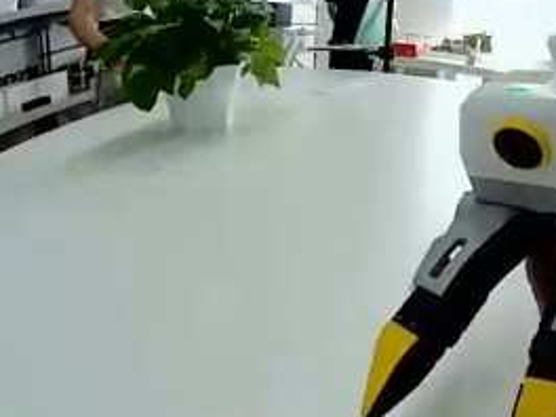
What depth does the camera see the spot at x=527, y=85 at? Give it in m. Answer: About 0.158 m.
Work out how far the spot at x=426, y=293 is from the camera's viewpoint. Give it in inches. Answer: It's 7.8 in away.
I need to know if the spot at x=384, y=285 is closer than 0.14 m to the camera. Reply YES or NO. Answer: NO
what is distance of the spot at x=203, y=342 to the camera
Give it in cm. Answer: Estimated at 29.2 cm.
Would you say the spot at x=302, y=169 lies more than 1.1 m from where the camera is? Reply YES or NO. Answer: NO
